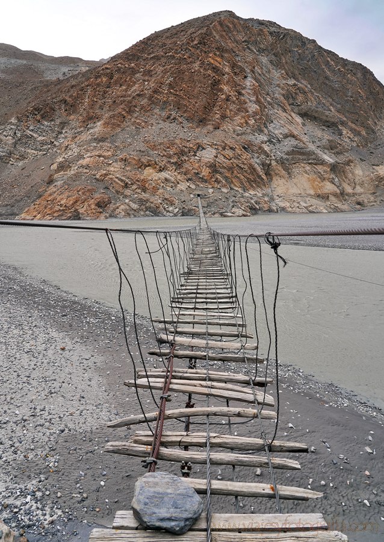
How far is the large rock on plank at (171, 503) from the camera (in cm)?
131.7
